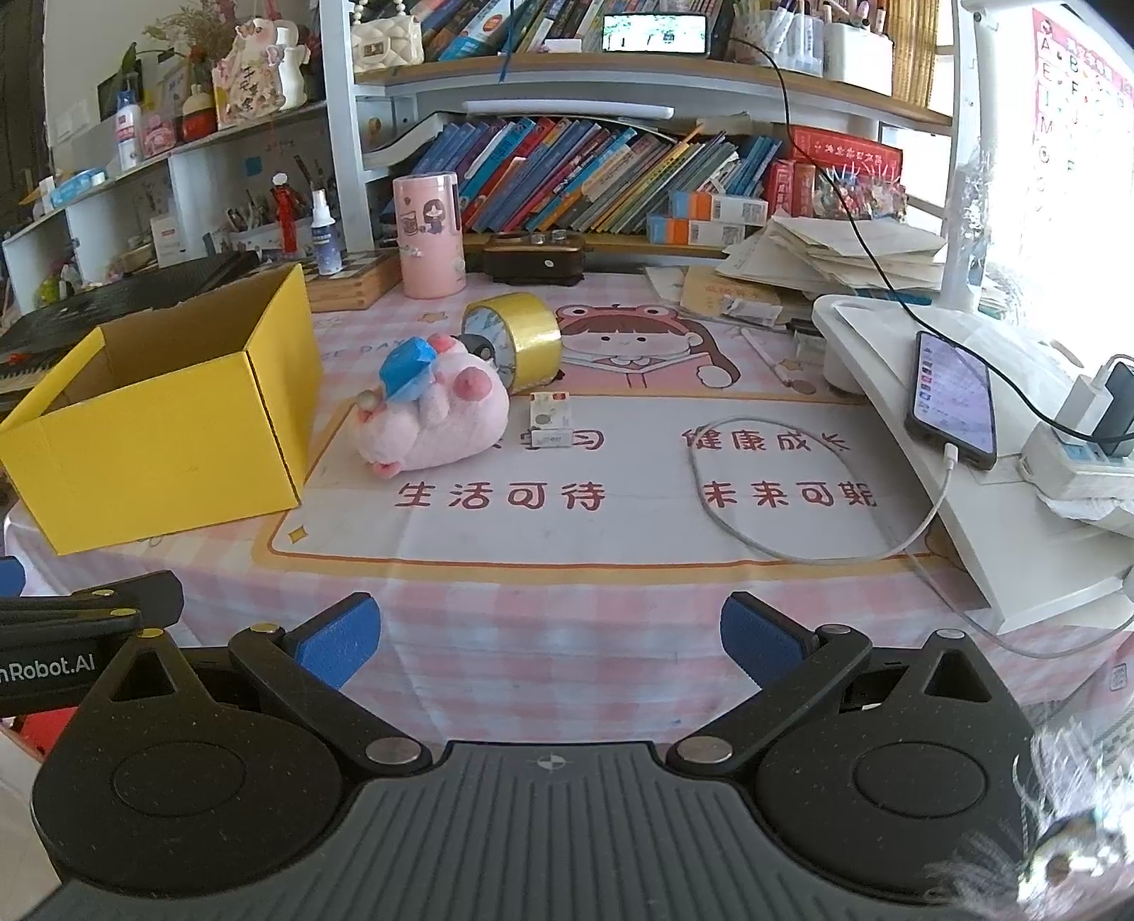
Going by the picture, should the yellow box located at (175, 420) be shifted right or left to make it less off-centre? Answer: Right
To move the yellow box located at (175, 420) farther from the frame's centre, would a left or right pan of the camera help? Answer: Right
